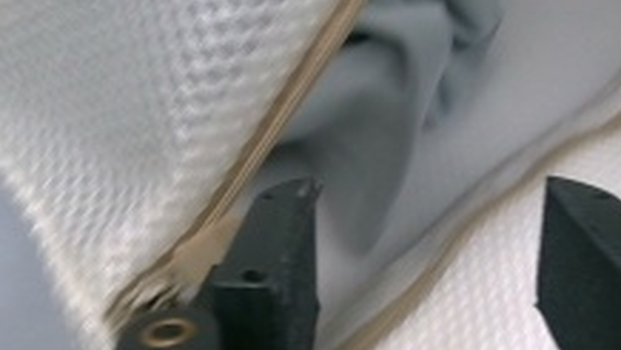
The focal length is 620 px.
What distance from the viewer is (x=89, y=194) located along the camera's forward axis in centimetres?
12.4

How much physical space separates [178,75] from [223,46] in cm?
1.2

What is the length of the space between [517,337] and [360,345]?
41 mm

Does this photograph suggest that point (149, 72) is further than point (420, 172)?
No

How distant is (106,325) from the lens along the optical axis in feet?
0.35

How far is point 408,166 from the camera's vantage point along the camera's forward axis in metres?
0.18

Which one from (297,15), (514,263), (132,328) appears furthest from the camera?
(514,263)

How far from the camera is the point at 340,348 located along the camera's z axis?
0.16m

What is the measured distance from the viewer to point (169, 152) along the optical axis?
11.0 cm

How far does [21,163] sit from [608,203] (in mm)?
118

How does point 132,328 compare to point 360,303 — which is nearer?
point 132,328

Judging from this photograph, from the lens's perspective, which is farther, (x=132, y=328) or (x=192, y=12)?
(x=192, y=12)

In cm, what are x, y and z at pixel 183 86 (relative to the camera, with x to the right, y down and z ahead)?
(-2.4, -1.7, 12.3)

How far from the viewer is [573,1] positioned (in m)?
0.22

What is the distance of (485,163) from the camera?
0.18 m

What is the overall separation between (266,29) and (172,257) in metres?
0.05

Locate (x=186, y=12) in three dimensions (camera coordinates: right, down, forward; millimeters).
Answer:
(-24, -32, 127)

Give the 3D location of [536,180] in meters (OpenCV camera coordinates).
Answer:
(0.068, 0.002, 0.180)

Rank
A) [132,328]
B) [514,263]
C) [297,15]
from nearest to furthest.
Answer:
[132,328]
[297,15]
[514,263]

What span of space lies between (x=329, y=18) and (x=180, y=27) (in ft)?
0.10

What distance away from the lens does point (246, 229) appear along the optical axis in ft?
0.29

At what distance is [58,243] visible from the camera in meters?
0.12

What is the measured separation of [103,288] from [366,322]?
0.08m
